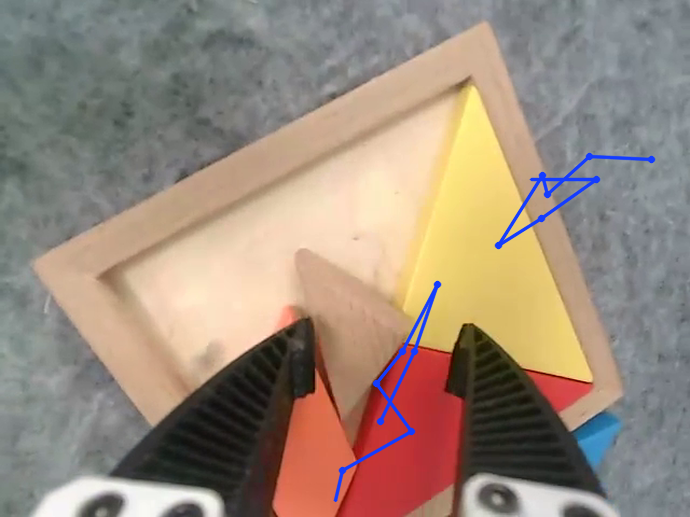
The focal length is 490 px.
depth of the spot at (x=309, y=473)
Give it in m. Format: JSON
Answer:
{"answer_m": 0.14}
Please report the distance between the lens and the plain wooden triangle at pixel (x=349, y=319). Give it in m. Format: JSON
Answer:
{"answer_m": 0.14}
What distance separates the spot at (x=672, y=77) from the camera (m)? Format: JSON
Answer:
{"answer_m": 0.16}
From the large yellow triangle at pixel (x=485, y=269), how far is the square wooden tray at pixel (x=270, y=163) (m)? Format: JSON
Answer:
{"answer_m": 0.07}
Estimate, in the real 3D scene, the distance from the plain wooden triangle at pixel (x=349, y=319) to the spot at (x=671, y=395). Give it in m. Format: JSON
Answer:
{"answer_m": 0.14}
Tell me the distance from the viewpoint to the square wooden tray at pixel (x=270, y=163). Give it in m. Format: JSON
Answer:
{"answer_m": 0.13}
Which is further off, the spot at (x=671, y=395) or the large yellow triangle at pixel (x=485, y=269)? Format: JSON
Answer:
{"answer": "spot at (x=671, y=395)"}
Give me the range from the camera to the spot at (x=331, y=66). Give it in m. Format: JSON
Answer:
{"answer_m": 0.13}
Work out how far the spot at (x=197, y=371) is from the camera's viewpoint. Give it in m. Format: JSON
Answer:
{"answer_m": 0.14}
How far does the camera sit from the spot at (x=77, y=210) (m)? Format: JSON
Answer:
{"answer_m": 0.12}
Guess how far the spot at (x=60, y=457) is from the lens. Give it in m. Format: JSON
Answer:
{"answer_m": 0.13}
